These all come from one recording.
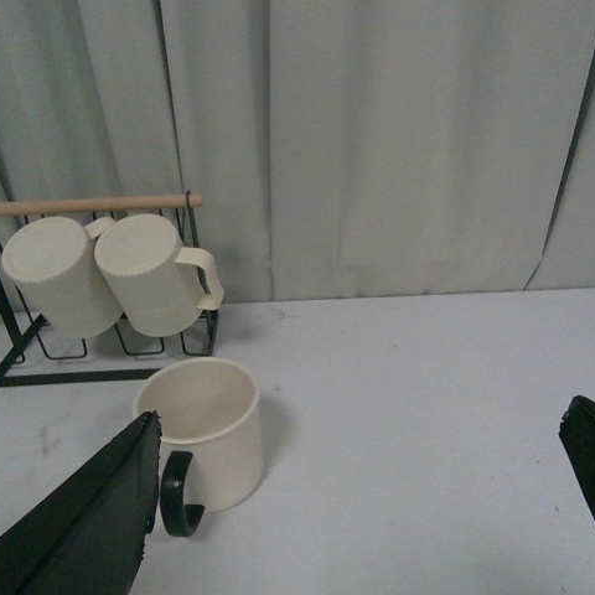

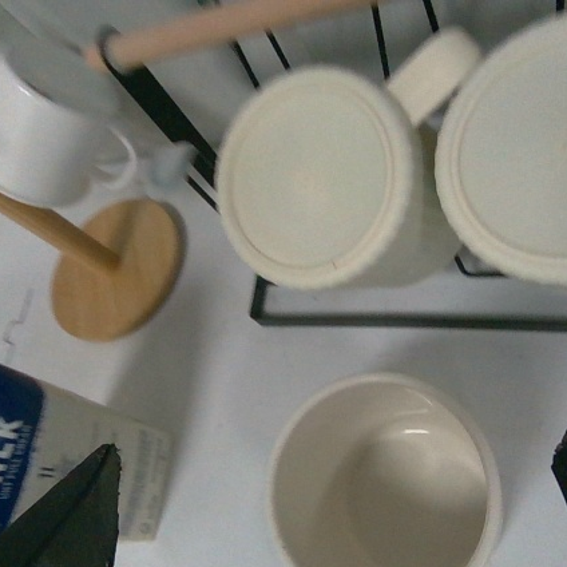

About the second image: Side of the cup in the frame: right.
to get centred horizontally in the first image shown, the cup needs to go right.
